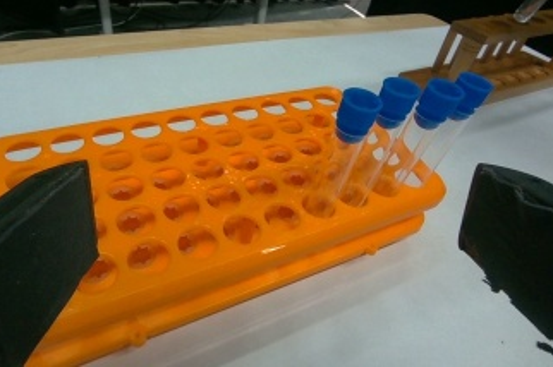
the blue cap near (359, 107) overall length:
0.9 inches
required jaw opening for the blue cap near (359, 107):
0.5 inches
the blue cap near (359, 107) observed depth:
6.1 inches
camera depth of the orange rack:
6.9 inches
